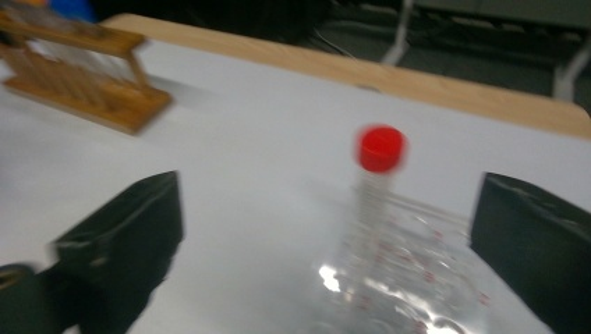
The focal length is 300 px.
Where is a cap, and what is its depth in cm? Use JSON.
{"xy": [382, 139], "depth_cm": 12.9}
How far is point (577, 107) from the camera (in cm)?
35.5
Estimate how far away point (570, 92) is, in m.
1.258
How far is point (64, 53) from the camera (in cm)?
33.0
